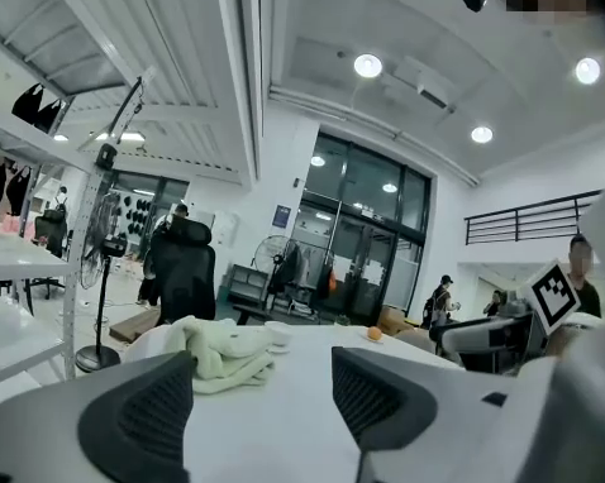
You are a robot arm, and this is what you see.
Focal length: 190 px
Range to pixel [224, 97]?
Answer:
Around 4.9 feet
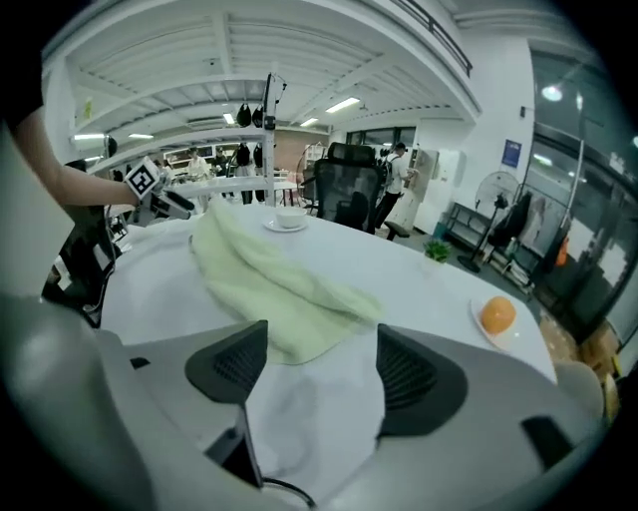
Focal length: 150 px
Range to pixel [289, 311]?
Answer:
Around 0.7 feet
